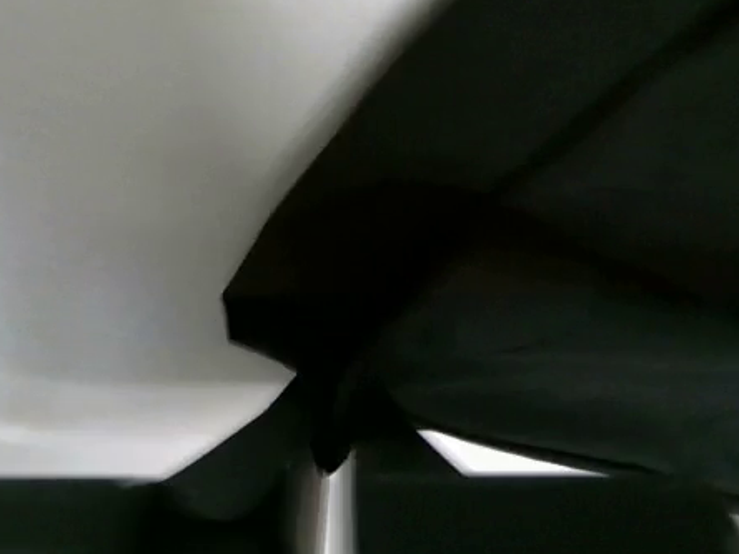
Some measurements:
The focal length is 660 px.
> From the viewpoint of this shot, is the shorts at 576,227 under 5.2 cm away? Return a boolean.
False
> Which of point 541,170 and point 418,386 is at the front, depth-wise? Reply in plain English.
Pretty sure it's point 541,170.
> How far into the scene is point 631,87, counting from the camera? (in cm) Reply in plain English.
Around 10.0 cm.
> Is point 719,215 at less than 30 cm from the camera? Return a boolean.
True
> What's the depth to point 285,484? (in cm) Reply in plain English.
The camera is 7.7 cm from point 285,484.
